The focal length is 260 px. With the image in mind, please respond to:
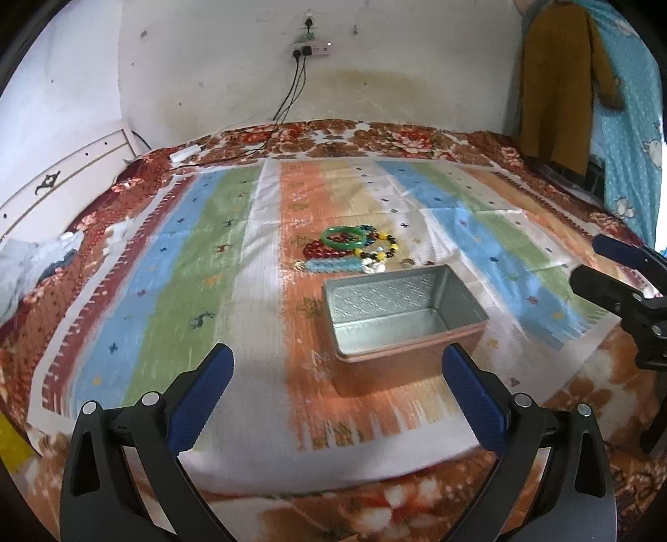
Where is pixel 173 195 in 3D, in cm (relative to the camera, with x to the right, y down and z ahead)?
(-48.4, -23.5, 61.3)

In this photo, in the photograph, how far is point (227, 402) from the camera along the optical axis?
0.205m

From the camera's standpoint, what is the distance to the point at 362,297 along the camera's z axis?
26.8cm

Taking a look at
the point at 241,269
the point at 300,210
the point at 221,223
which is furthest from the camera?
the point at 300,210

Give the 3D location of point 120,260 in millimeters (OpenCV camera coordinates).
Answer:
(-438, -30, 378)

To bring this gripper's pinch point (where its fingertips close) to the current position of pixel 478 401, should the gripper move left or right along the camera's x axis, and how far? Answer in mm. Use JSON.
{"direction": "right", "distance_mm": 49}

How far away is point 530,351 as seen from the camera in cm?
23.6

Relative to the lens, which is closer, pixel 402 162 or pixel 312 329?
pixel 312 329

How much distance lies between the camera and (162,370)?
221 mm

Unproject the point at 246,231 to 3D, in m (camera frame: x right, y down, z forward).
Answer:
(-0.169, -0.081, 0.446)

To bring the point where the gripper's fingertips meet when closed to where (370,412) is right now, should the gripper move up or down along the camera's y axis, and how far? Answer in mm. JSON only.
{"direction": "down", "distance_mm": 89}

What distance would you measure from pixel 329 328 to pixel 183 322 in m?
0.199

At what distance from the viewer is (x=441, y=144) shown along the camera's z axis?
975 millimetres

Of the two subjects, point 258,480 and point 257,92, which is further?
point 257,92

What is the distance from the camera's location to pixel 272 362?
9.68 inches

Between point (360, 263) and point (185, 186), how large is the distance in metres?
0.634

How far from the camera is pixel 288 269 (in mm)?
368

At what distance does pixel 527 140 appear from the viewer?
0.869m

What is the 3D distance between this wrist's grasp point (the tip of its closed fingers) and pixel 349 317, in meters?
0.152

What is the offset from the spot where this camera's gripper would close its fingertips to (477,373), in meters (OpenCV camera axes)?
(0.052, 0.002, -0.050)

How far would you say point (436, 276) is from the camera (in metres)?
0.270

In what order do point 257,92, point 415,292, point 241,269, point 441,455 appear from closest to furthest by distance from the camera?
1. point 441,455
2. point 415,292
3. point 241,269
4. point 257,92

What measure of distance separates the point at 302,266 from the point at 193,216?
12.79 inches

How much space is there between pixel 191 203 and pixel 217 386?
0.611 metres

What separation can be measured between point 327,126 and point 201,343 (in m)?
1.058

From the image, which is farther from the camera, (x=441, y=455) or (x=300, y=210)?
(x=300, y=210)

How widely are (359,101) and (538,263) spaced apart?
1.025 meters
